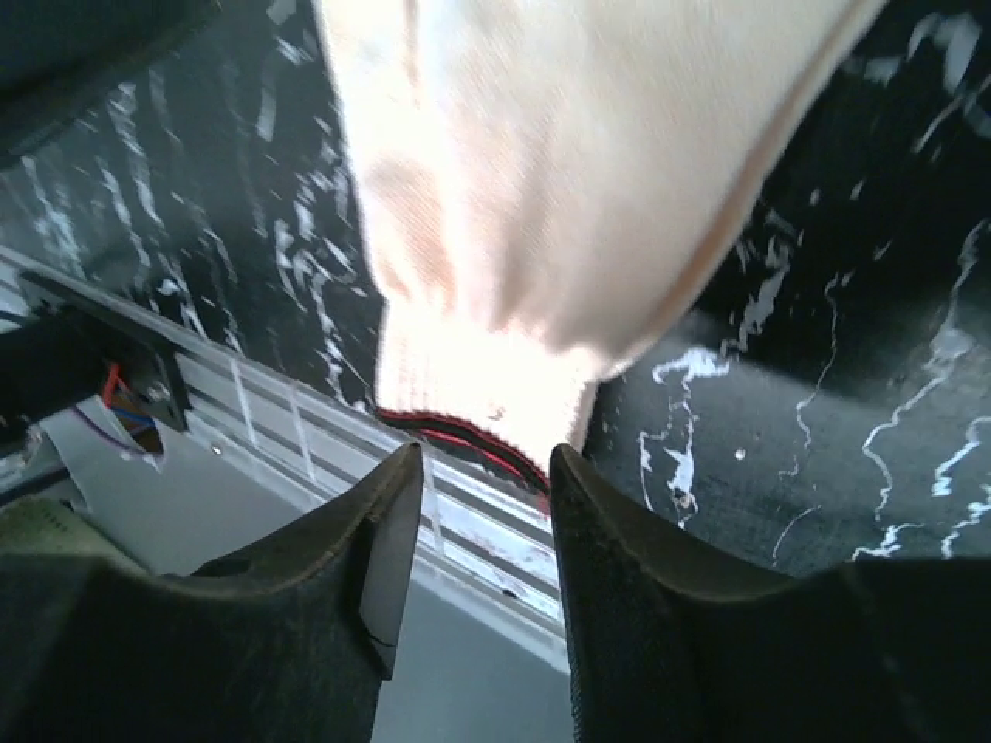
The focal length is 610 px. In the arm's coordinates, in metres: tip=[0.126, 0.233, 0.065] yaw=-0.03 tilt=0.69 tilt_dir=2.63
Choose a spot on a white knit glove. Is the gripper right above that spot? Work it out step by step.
White knit glove: at (562, 158)
Spot straight below the gripper: (575, 382)
Gap right in the picture ≈ -0.004 m
Gap up in the picture ≈ 0.065 m
Picture right, in the arm's axes = (cos(yaw), sin(yaw)) = (cos(-0.03), sin(-0.03)) = (1.000, -0.030)
Picture up, in the arm's axes = (-sin(yaw), cos(yaw)) = (0.030, 1.000)
Move = gap right × picture right + gap up × picture up = -0.004 × (1.000, -0.030) + 0.065 × (0.030, 1.000) = (-0.002, 0.065) m
Goal = tip + move = (0.126, 0.233) + (-0.002, 0.065) = (0.124, 0.298) m
Length of the move = √((-0.002)² + 0.065²) = 0.065 m
Lined up (within 0.02 m)? 0.065 ≥ 0.02, so no
